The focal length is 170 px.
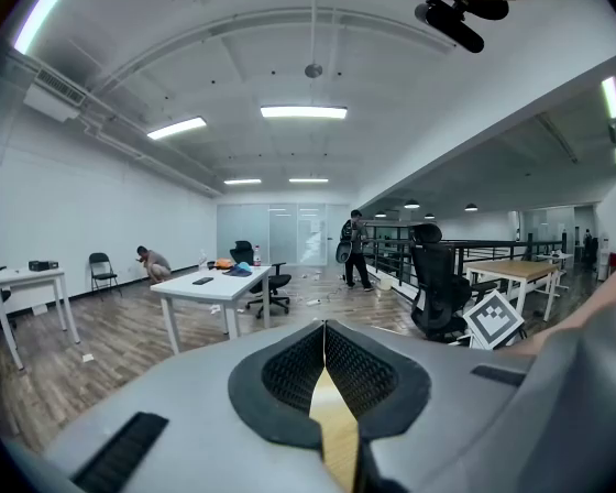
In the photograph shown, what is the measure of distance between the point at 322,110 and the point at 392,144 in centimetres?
189.6

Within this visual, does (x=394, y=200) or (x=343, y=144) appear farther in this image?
(x=394, y=200)

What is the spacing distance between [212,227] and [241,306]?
16.725 feet

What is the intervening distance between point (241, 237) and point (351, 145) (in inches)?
199.10

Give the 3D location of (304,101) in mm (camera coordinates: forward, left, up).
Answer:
(2640, 135, 2859)

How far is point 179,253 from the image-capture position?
460.9 centimetres

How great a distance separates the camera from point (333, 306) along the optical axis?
2.559 meters

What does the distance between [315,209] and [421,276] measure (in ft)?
17.786

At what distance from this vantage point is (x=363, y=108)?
2.672m

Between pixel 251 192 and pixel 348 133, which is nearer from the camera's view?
pixel 348 133

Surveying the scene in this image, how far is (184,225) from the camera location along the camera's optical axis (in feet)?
15.656

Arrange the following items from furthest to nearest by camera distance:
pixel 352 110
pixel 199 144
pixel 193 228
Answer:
1. pixel 193 228
2. pixel 199 144
3. pixel 352 110

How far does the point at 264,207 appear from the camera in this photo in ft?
20.668

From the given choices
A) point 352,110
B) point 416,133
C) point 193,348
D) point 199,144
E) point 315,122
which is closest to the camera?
point 193,348

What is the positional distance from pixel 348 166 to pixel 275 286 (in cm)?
518.9

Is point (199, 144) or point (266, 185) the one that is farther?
point (266, 185)

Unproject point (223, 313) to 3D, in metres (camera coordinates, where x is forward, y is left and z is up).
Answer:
(1.722, 0.949, -0.747)

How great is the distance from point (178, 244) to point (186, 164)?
2.432 meters

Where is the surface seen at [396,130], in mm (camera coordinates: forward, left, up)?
(2636, -1754, 2358)

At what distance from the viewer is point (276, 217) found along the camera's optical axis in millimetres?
6328

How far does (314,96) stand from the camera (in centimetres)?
247.4

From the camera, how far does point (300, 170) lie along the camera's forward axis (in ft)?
19.887

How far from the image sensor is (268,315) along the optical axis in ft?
5.665
